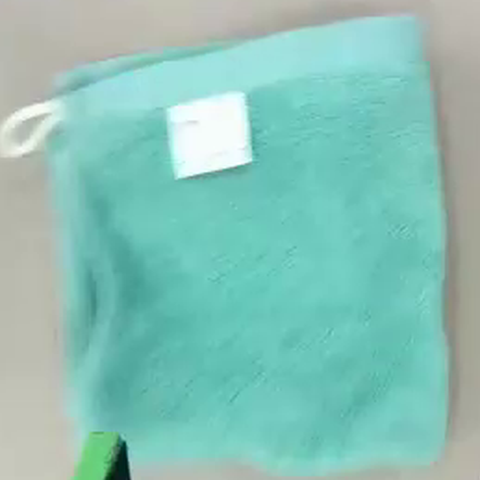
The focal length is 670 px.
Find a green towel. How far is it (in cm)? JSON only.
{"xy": [260, 256], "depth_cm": 27.8}
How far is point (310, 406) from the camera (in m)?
0.277
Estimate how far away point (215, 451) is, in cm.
27.8
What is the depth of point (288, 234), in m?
0.275
